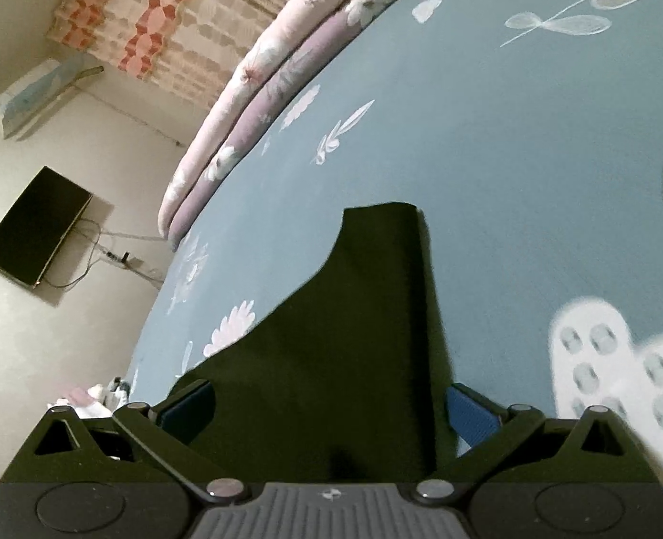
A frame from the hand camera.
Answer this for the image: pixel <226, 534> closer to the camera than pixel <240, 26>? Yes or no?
yes
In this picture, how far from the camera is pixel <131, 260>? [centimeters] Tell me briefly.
Roughly 199.6 cm from the viewpoint.
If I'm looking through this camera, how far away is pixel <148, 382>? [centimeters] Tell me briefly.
Pixel <148, 382> sits about 73.0 cm away.
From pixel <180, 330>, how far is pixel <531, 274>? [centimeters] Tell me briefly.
It's about 65.6 cm.
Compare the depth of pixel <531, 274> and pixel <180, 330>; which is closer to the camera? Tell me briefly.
Pixel <531, 274>, by the look of it.
